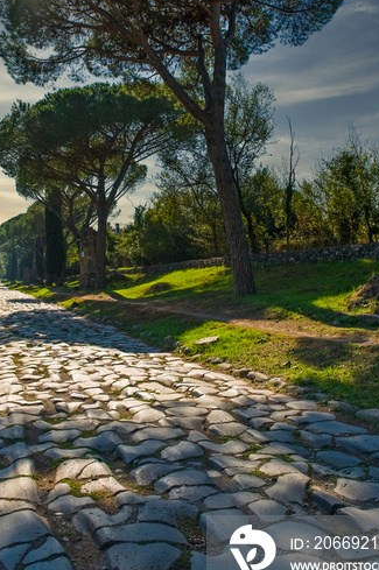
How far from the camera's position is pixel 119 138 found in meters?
23.0

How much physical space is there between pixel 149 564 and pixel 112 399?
3.16m

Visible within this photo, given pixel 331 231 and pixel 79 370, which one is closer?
pixel 79 370

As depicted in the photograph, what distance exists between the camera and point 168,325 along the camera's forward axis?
1124 centimetres

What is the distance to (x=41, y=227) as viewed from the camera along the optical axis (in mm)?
52410

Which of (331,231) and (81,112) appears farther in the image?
(81,112)

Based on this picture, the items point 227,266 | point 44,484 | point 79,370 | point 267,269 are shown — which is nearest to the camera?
point 44,484

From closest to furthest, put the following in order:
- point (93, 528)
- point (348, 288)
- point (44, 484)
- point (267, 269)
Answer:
point (93, 528) < point (44, 484) < point (348, 288) < point (267, 269)

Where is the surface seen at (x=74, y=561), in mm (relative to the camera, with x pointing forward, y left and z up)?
(2496, 603, -1421)

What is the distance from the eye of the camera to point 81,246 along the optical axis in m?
29.9

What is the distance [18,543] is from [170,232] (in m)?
27.1

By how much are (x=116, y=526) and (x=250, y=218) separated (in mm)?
19124

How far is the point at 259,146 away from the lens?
21.5 metres

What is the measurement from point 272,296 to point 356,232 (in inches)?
255

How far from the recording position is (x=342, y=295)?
11613 millimetres

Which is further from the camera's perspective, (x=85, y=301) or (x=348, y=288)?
(x=85, y=301)

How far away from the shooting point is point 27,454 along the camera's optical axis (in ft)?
12.8

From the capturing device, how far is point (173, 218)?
28.9m

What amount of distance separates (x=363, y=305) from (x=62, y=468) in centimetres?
745

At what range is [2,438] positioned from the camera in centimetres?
430

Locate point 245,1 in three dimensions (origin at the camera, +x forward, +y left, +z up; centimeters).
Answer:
(1346, -172, 866)

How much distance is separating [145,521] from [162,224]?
1073 inches

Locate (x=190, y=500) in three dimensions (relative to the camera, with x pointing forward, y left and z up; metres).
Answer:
(3.10, 0.00, -1.37)
